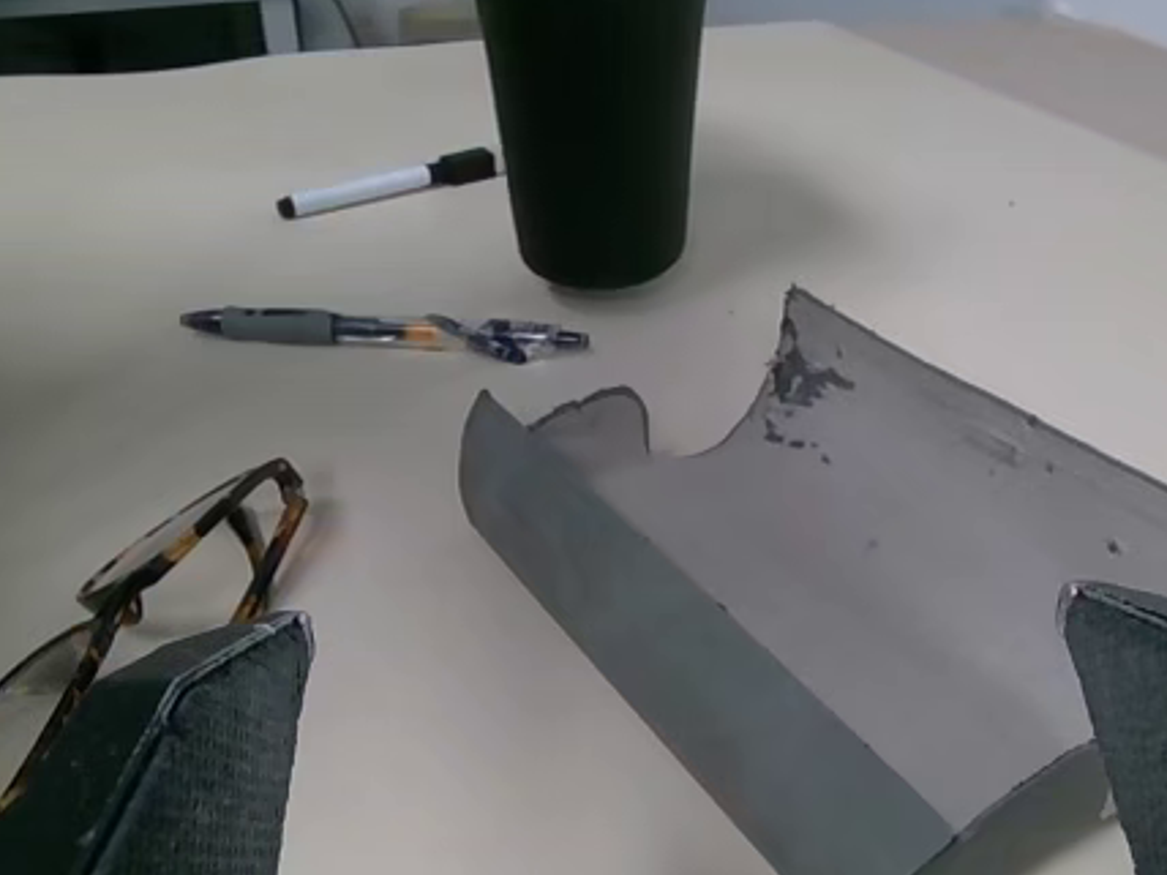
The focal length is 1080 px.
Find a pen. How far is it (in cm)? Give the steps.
Pixel: (500, 336)
Edges: (183, 322), (586, 345)
Size in the image = sqrt((586 - 183)**2 + (345 - 322)**2) = 404 px
Physical size ~ 13.6 cm
Depth = focal length * physical size / size in the image = 1080 * 13.6 / 404 = 36.4 cm
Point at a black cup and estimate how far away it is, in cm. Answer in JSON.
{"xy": [590, 9], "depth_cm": 30.4}
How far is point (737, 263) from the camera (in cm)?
40.8
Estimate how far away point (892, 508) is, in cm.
26.0
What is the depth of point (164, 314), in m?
0.376
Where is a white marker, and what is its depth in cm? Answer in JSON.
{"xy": [470, 170], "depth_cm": 48.1}
